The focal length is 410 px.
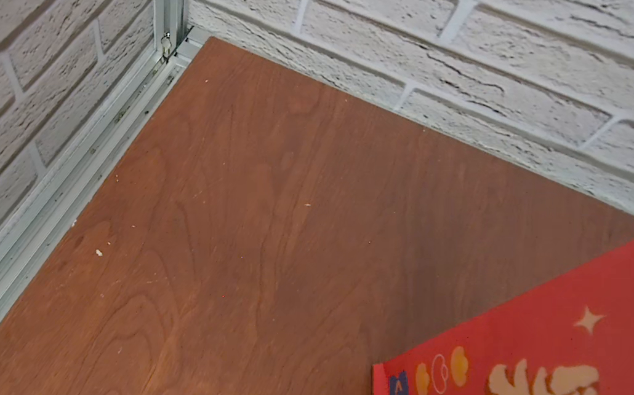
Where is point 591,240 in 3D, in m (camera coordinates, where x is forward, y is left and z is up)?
(0.500, -0.266, -0.045)

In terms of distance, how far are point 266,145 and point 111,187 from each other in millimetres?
164

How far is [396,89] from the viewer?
0.533m

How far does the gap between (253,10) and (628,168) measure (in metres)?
0.431

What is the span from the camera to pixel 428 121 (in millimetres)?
553

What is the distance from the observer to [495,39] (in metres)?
0.469

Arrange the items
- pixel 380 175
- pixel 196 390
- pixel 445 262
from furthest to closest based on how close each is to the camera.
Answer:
pixel 380 175 → pixel 445 262 → pixel 196 390

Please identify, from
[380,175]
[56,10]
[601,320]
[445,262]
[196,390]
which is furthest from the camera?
[380,175]

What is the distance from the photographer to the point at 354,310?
0.374 metres

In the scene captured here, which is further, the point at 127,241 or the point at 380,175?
the point at 380,175

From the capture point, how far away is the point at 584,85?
483mm

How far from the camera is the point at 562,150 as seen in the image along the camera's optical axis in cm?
53.9

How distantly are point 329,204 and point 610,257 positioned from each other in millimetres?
246

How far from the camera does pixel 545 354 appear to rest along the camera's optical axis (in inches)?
8.50

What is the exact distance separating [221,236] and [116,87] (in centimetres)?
23.5

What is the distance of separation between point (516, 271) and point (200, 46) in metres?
0.414

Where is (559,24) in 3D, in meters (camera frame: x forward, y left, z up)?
(0.448, -0.202, 0.139)

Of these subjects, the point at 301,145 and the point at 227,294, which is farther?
the point at 301,145

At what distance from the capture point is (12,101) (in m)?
0.300

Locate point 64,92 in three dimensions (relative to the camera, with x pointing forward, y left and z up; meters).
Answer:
(0.369, 0.246, 0.099)

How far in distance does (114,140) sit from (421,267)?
12.94 inches

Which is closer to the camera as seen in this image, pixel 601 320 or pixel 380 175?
pixel 601 320

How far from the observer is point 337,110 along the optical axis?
496 mm
